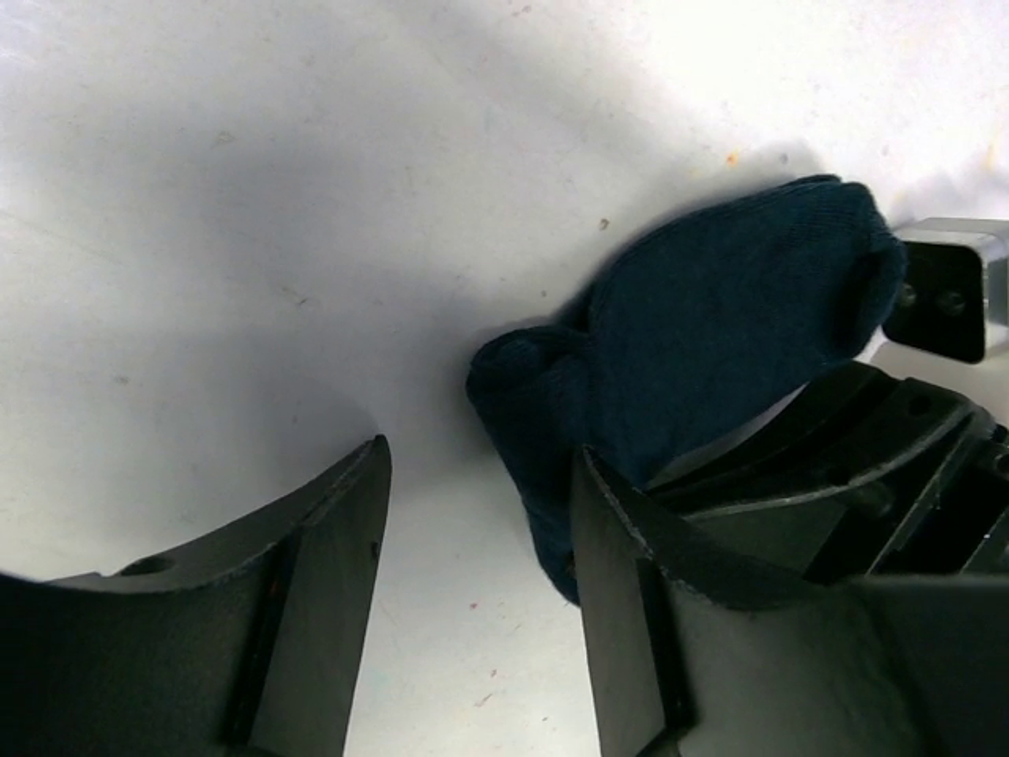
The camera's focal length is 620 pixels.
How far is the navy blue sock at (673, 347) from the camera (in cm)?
17.6
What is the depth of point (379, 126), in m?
0.12
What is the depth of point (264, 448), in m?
0.14
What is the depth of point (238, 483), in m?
0.14
